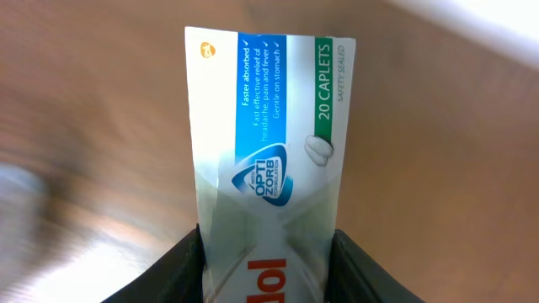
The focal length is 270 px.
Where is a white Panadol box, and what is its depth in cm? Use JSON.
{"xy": [270, 80], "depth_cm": 7.7}
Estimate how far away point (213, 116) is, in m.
0.077
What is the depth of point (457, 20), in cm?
34.1
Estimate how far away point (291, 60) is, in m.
0.078
